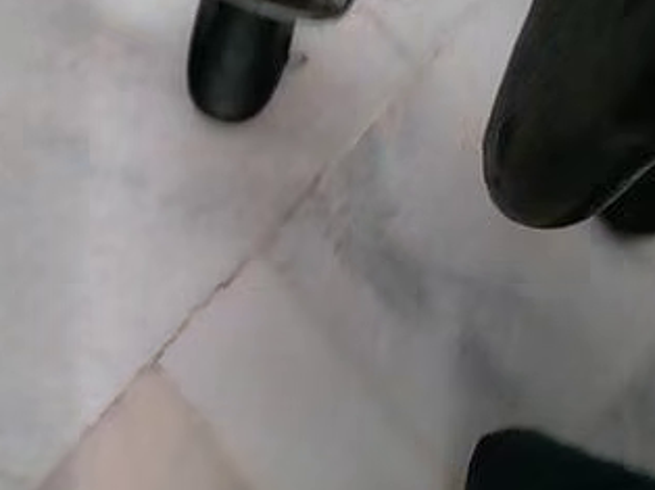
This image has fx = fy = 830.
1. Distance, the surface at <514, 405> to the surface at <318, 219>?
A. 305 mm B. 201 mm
B.
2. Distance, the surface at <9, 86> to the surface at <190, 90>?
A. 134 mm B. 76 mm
A.
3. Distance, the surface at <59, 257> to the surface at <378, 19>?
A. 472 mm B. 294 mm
B.
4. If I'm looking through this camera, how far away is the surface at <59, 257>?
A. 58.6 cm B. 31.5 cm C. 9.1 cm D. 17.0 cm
A.
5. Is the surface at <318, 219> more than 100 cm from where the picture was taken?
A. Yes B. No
B.
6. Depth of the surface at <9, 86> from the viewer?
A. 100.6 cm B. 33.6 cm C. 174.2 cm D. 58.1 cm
D.
